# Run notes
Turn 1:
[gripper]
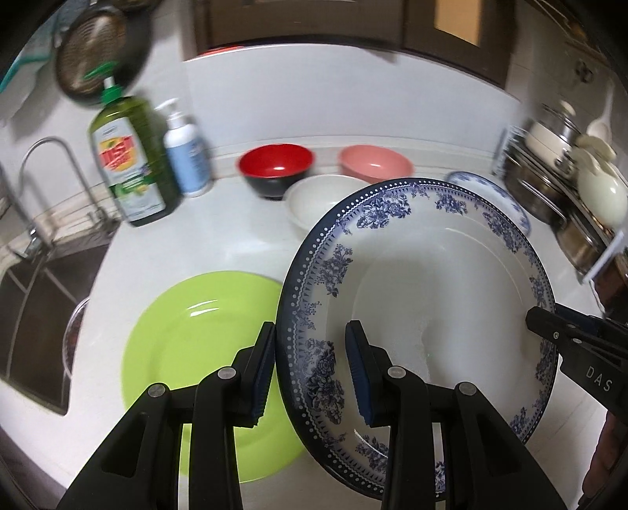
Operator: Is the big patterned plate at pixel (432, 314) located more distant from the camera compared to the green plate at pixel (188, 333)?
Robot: no
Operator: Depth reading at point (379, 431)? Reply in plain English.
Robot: 3.6 inches from the camera.
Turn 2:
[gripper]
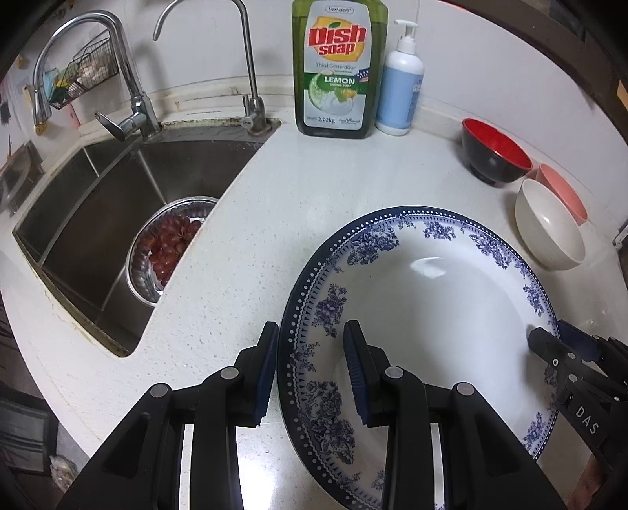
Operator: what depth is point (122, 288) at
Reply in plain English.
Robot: Its depth is about 15.2 inches.
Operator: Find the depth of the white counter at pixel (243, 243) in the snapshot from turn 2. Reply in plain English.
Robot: It's 7.8 inches away.
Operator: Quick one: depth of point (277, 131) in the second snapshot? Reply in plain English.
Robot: Estimated at 11.9 inches.
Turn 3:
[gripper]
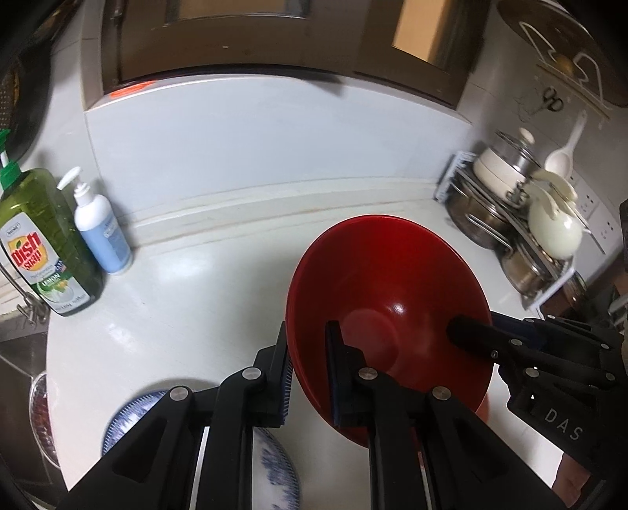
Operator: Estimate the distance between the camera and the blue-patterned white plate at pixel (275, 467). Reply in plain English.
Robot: Close to 6.7 inches.
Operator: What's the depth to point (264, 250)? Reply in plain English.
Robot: I'd say 14.4 inches.
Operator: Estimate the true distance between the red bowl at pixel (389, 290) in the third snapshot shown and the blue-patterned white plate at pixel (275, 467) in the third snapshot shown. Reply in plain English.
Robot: I get 7.7 inches.
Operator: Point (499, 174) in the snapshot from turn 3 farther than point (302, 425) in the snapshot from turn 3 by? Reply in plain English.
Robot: Looks like 6.4 inches.
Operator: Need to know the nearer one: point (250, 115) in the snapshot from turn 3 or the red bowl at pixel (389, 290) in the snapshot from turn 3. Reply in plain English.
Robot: The red bowl at pixel (389, 290) in the snapshot from turn 3.
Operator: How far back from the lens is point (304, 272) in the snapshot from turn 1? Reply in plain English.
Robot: Close to 4.9 inches.
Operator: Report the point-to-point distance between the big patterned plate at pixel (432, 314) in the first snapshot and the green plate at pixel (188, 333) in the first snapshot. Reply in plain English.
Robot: It comes to 8.8 inches.
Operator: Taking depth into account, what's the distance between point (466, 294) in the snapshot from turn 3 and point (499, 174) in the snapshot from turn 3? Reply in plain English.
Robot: They're about 18.6 inches apart.
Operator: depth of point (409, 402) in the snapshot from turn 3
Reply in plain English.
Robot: 2.6 inches.
